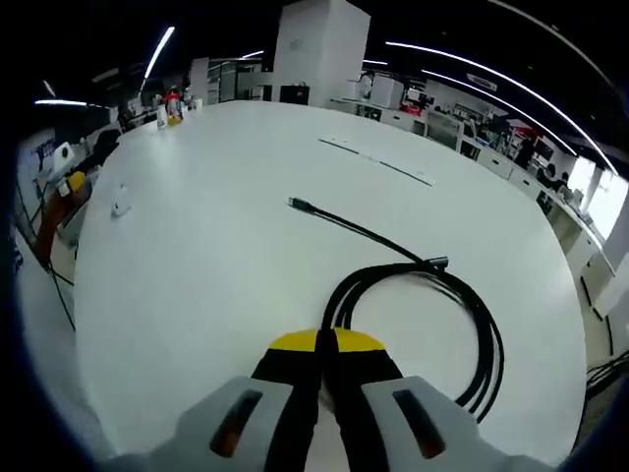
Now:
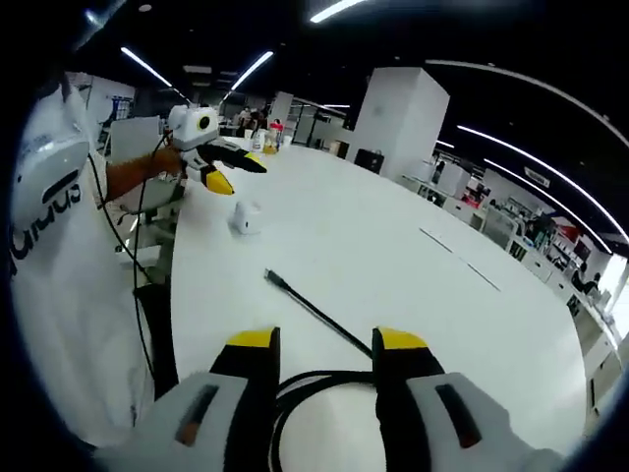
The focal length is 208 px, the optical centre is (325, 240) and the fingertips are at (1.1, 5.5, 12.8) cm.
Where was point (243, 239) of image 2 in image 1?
[121, 219]
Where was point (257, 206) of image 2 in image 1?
[123, 185]
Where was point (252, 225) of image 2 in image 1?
[122, 204]
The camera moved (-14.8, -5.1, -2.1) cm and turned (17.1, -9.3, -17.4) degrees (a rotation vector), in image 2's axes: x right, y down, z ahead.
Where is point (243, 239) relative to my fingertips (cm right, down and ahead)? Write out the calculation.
In image 1: (121, 219)
Lens distortion: too large to triangulate
Depth ≈ 28.6 cm
Right of the camera ≈ -12.0 cm
Down from the camera ≈ -0.1 cm
From the fingertips = (right, down, depth) - fingertips = (-12.0, -0.1, 28.6) - (1.1, 5.5, 12.8) = (-13.1, -5.6, 15.8) cm
Between the fingers? no
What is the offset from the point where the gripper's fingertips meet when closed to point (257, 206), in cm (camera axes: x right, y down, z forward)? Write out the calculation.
In image 1: (123, 185)
Lens distortion: too large to triangulate
Depth ≈ 30.3 cm
Right of the camera ≈ -10.5 cm
Down from the camera ≈ -5.2 cm
From the fingertips = (right, down, depth) - fingertips = (-10.5, -5.2, 30.3) - (1.1, 5.5, 12.8) = (-11.6, -10.7, 17.5) cm
Between the fingers? no
